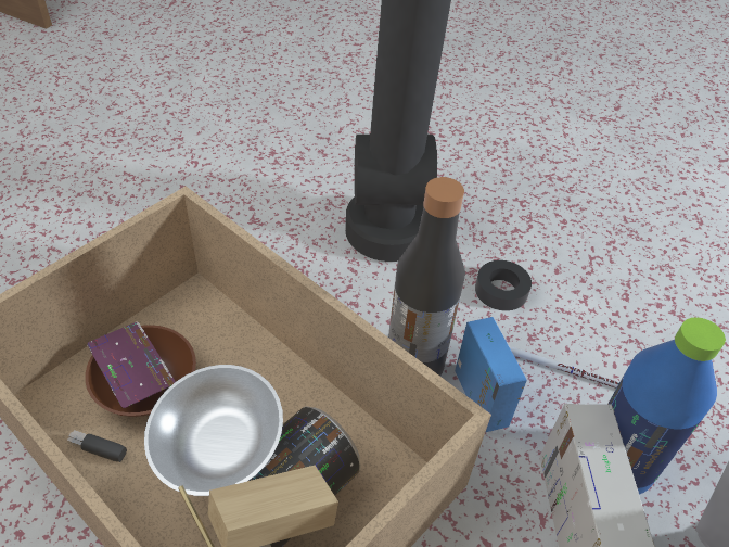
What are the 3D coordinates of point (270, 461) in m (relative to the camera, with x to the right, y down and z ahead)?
(-0.075, 0.150, 0.567)

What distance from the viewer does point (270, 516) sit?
50.3cm

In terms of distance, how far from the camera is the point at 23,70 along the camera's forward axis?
3.493ft

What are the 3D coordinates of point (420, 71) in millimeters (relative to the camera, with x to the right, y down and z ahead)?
(49, -181, 642)

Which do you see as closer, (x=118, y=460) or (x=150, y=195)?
(x=118, y=460)

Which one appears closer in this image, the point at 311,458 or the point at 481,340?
the point at 311,458

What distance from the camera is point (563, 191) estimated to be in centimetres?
92.7

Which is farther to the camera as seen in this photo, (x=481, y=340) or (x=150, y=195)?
(x=150, y=195)

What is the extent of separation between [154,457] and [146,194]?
42.7cm

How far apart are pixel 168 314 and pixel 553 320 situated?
0.414 m

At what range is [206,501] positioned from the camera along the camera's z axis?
61.8 centimetres

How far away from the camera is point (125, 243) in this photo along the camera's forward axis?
2.248 ft

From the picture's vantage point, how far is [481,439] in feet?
1.904

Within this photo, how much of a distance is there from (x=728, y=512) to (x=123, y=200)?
0.712 m

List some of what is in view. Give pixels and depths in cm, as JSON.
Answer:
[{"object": "bottle", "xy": [430, 279], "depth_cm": 60.7}, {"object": "pen", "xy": [564, 367], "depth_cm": 73.2}, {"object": "plug", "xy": [98, 445], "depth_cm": 63.3}]

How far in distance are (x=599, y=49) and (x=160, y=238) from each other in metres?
0.804

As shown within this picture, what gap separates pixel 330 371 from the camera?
69.6 cm

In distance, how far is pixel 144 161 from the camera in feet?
3.055
